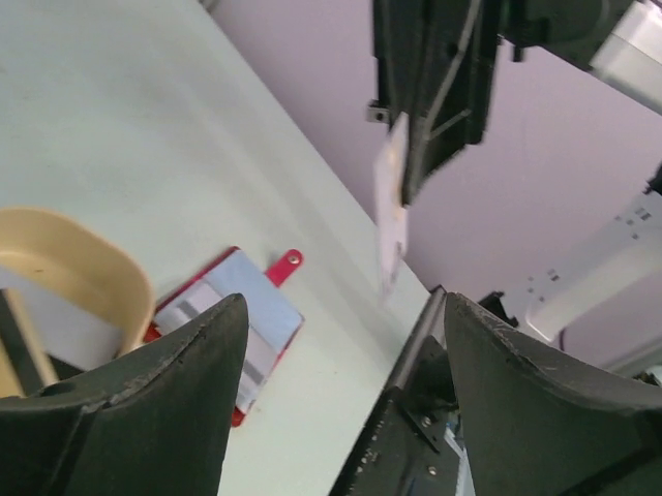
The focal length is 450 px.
Judging by eye, the point at (322, 83) is 847 mm from the camera.
The depth of the point at (37, 128) is 361 mm.
The camera's distance to the point at (404, 224) comes out to 237 mm.
Between the point at (612, 476) and the point at (30, 313), the one more in the foreground is the point at (612, 476).
In the real scene, the point at (30, 313) and the point at (37, 128) are separated by 191 mm, point to point.
